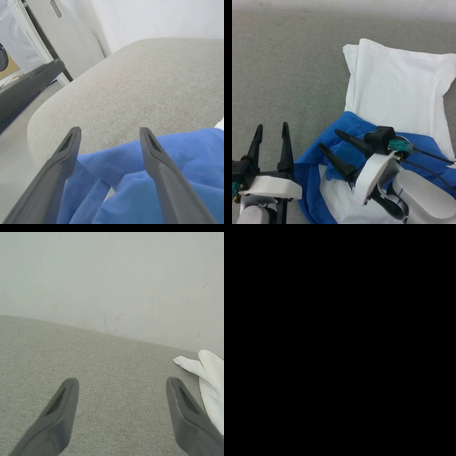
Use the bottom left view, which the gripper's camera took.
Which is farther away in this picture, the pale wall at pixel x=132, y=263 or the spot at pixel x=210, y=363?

pale wall at pixel x=132, y=263

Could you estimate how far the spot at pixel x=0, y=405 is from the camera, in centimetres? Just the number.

26

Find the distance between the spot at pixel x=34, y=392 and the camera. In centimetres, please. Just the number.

28

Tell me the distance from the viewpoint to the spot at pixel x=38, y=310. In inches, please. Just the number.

27

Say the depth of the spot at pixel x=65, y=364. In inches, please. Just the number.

14

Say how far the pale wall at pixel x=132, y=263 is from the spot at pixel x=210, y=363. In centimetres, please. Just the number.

33

